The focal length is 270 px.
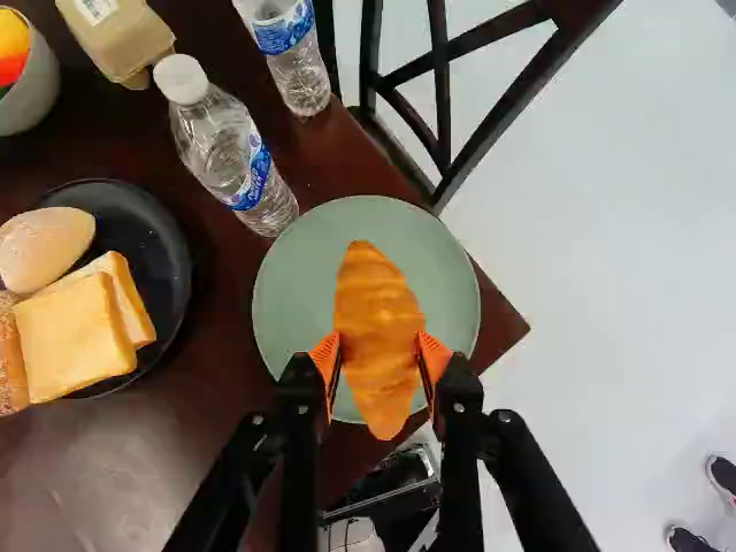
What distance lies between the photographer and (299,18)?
24.2 cm

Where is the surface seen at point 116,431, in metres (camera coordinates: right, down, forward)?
(-0.300, 0.163, 0.302)

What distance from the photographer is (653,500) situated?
0.983m

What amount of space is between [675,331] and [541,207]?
2.383ft

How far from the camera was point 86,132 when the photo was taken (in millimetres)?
342

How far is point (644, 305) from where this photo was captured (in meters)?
1.067

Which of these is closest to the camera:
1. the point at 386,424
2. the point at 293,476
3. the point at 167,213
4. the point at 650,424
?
the point at 293,476

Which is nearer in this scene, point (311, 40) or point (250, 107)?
point (311, 40)

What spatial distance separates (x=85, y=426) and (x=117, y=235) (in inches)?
8.84

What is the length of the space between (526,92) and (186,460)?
24.41 inches

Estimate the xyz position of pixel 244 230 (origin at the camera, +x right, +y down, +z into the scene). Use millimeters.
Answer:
(-166, -70, 334)

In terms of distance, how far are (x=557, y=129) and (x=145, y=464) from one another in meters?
1.579

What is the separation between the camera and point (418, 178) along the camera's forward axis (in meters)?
0.787

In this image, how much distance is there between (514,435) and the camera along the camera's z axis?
0.111 metres

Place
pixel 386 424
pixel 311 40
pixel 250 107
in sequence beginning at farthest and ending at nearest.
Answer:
pixel 250 107 → pixel 311 40 → pixel 386 424

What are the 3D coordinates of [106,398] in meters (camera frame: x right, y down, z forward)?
(-0.316, 0.127, 0.307)

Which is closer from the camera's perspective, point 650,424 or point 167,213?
point 167,213

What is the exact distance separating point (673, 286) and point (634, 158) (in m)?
0.565

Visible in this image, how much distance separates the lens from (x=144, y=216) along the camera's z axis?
32.4 centimetres

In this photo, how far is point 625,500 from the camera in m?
0.981

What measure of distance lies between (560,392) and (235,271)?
1.169m

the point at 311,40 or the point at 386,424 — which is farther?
the point at 311,40

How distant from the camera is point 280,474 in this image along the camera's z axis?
0.985 ft
